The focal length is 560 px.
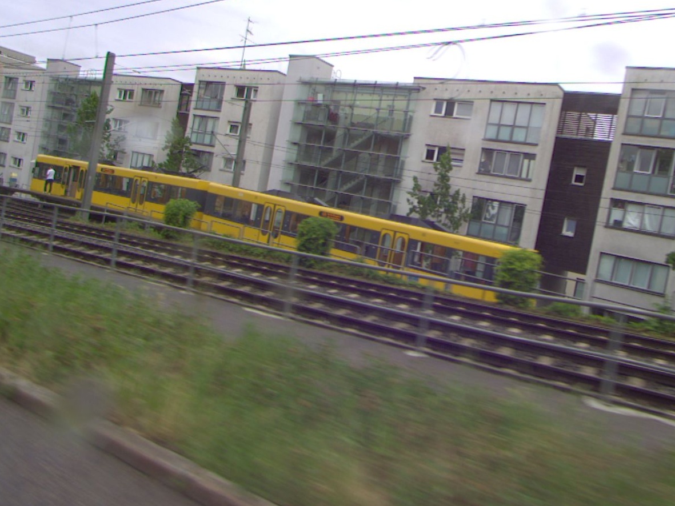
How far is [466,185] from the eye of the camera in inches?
1263

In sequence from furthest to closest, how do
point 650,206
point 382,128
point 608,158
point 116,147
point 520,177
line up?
point 116,147
point 382,128
point 520,177
point 608,158
point 650,206

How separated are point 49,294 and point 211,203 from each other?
1024 inches

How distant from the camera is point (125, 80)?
54.1 metres

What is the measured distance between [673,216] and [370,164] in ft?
58.6

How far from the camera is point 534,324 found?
1199cm

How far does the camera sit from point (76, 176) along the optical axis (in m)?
44.5

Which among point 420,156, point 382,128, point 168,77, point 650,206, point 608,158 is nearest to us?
point 650,206

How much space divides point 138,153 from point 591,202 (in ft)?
130

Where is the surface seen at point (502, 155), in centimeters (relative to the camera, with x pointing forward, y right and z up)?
(3095, 933, 532)

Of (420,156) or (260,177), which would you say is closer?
(420,156)

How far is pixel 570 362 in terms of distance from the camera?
805cm

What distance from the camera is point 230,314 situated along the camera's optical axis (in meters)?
7.67

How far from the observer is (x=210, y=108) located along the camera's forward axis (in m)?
47.0

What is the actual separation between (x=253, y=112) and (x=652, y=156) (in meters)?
28.2

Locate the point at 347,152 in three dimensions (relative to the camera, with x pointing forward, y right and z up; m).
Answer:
(37.15, 0.76, 6.40)

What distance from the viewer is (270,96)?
139 ft

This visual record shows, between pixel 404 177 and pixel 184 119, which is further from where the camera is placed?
pixel 184 119

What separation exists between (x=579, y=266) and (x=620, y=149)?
630 centimetres

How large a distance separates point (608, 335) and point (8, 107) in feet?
245

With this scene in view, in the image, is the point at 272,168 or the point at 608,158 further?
the point at 272,168

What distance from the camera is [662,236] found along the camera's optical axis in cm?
2542

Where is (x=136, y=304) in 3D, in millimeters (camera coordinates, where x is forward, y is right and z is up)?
(6394, -2110, -530)
